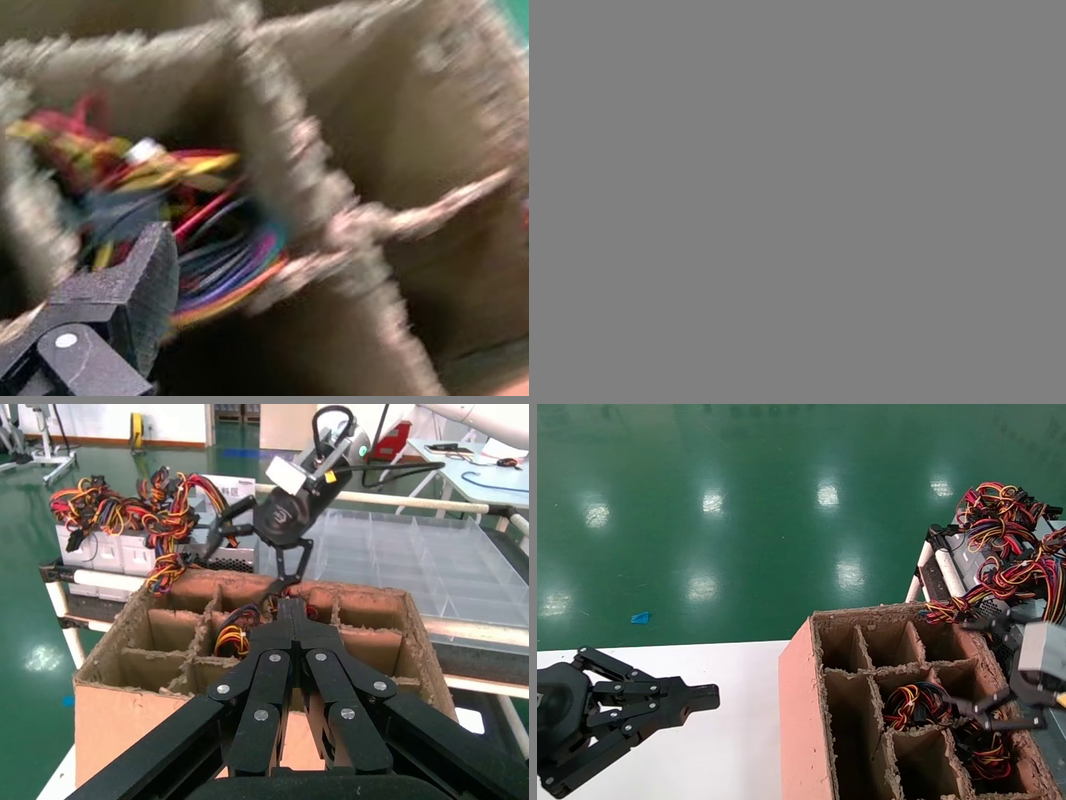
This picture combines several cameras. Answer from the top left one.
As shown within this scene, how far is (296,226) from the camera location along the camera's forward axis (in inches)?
8.67

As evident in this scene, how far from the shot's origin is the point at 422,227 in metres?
0.22

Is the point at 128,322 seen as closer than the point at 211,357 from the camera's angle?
Yes

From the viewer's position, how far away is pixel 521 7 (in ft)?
5.35

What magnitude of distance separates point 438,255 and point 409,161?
0.05m

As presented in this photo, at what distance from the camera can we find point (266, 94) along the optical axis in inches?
8.30

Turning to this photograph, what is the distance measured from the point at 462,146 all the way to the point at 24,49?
17.8cm

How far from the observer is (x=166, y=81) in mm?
212

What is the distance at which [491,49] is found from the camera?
23.8 centimetres

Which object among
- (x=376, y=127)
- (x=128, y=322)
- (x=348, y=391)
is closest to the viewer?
(x=128, y=322)

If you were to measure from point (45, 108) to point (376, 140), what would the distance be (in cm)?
16.4

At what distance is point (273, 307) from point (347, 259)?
7.2 cm

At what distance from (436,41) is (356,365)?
0.14 m

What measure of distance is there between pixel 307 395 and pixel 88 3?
18.4cm

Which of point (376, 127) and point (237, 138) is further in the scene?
point (376, 127)

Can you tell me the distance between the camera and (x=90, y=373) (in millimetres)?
92

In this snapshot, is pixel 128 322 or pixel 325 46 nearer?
pixel 128 322

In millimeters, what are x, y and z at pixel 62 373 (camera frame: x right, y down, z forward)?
(-30, 27, 92)

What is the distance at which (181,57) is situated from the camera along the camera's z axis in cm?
20.5

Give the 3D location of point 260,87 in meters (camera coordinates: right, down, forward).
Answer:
(-0.001, -0.039, 0.211)

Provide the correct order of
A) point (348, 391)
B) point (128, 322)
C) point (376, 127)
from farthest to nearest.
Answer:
1. point (376, 127)
2. point (348, 391)
3. point (128, 322)

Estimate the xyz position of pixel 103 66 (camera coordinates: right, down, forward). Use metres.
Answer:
(-0.050, -0.041, 0.193)

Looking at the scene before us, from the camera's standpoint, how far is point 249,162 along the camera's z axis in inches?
9.12
